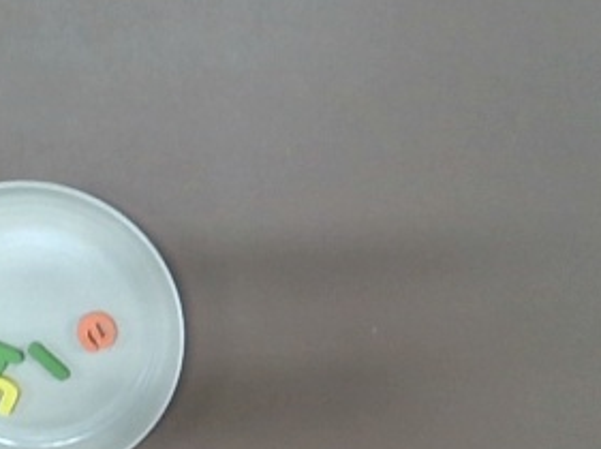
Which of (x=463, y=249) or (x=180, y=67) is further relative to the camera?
(x=463, y=249)

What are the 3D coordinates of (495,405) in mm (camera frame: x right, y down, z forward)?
(130, 123, 573)

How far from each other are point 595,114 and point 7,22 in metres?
0.374

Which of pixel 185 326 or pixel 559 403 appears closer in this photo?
pixel 185 326

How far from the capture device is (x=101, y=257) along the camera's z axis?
524 mm

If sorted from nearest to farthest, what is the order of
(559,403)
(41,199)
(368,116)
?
(41,199), (368,116), (559,403)

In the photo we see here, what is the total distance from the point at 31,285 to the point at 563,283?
1.146ft

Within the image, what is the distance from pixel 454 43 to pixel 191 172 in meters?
0.182

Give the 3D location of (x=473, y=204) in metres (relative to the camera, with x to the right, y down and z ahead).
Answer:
(0.110, -0.012, 0.557)

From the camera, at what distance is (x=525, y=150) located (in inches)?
21.95

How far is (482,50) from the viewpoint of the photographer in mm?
547

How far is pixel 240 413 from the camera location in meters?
0.551

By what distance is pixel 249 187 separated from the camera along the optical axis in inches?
21.12

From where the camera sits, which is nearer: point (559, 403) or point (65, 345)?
point (65, 345)

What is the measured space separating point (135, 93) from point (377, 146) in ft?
0.514

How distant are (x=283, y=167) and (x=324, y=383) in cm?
14.6

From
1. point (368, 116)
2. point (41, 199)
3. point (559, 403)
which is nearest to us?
point (41, 199)

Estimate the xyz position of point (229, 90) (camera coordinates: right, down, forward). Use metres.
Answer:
(-0.046, -0.083, 0.529)

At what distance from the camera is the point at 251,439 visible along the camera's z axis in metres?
0.554

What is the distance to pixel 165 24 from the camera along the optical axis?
519 millimetres

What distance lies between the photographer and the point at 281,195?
540 millimetres

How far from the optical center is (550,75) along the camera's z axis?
0.555m

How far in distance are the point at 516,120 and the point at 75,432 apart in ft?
1.146
